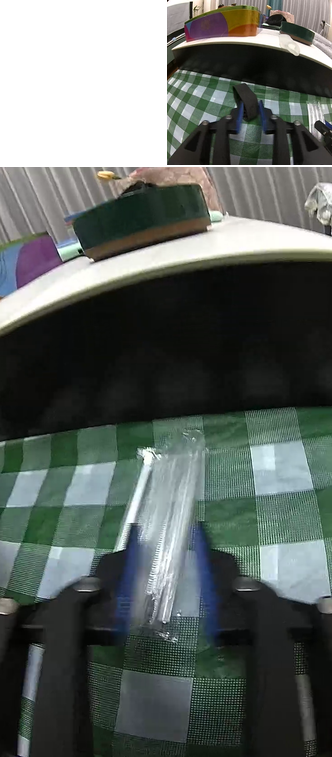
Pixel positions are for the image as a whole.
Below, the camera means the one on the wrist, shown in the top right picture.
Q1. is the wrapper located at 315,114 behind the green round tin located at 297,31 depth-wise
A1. no

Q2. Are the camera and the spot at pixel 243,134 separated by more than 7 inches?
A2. no

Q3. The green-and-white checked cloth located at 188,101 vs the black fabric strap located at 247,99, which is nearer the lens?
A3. the black fabric strap

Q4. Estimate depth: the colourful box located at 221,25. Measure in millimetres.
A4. 134 millimetres

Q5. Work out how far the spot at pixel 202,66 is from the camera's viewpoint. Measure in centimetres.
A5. 18.5 centimetres

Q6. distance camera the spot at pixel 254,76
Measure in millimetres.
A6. 169 millimetres

